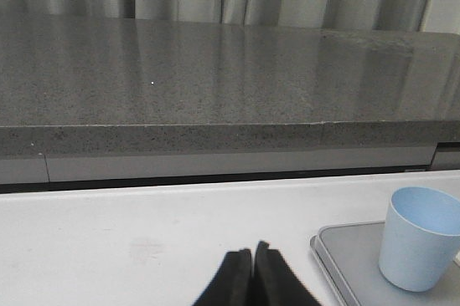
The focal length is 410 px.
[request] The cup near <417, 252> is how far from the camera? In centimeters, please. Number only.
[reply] 37.2
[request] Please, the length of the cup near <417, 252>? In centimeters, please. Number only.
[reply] 10.1
